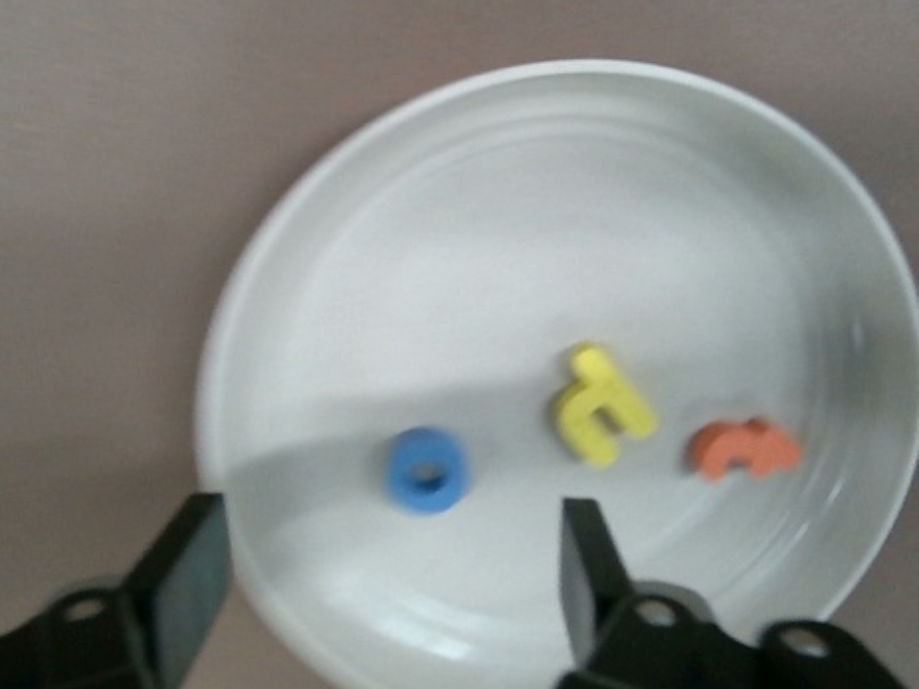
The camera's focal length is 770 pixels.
Query: fingertips—the beige plate seen at (403, 230) distance? Round it. Tell me briefly.
Result: My estimate: 8 cm.
